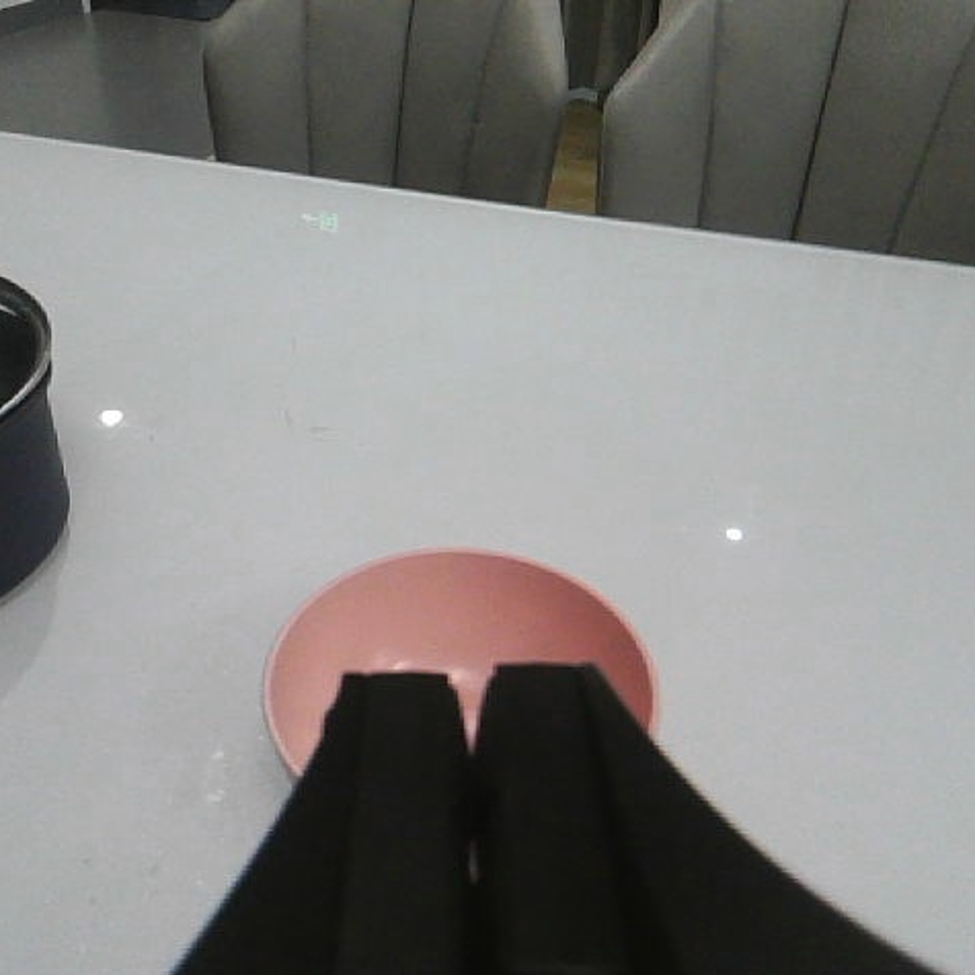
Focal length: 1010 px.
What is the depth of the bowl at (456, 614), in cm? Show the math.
Physical span ≈ 13.3 cm
Edges: (267, 673), (631, 628)
Span in pixels = √((631 − 267)² + (673 − 628)²) = 367 px
Depth = focal length × physical span / span in pixels = 1010 × 13.3 / 367 = 36.6 cm
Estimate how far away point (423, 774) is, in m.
0.091
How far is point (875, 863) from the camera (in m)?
0.361
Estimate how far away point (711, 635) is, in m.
0.453
